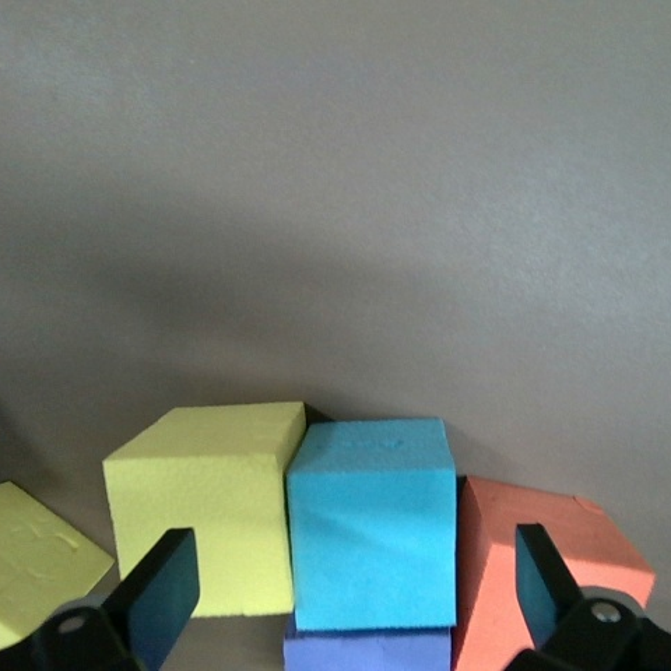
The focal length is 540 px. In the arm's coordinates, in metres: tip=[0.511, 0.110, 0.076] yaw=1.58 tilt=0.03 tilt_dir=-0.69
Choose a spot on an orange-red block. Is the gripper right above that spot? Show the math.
Orange-red block: pixel (492, 590)
Where the gripper would land: (363, 498)
Error right in the picture ≈ 0.046 m
Error up in the picture ≈ -0.036 m
Picture right, in the arm's axes = (cos(yaw), sin(yaw)) = (cos(1.58), sin(1.58)) = (-0.009, 1.000)
Picture up, in the arm's axes = (-sin(yaw), cos(yaw)) = (-1.000, -0.009)
Move = error right × picture right + error up × picture up = 0.046 × (-0.009, 1.000) + (-0.036) × (-1.000, -0.009) = (0.036, 0.046) m
Target = tip + move = (0.511, 0.110) + (0.036, 0.046) = (0.547, 0.156) m
Distance to move = √(0.036² + 0.046²) = 0.058 m
Lined up (within 0.02 m)? 0.058 ≥ 0.02, so no
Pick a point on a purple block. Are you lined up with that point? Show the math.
Purple block: pixel (365, 650)
Where the gripper would land: (363, 498)
Error right in the picture ≈ -0.001 m
Error up in the picture ≈ -0.060 m
Picture right, in the arm's axes = (cos(yaw), sin(yaw)) = (cos(1.58), sin(1.58)) = (-0.009, 1.000)
Picture up, in the arm's axes = (-sin(yaw), cos(yaw)) = (-1.000, -0.009)
Move = error right × picture right + error up × picture up = -0.001 × (-0.009, 1.000) + (-0.060) × (-1.000, -0.009) = (0.060, 0.000) m
Target = tip + move = (0.511, 0.110) + (0.060, 0.000) = (0.571, 0.110) m
Distance to move = √(0.060² + 0.000²) = 0.060 m
Lined up (within 0.02 m)? 0.060 ≥ 0.02, so no
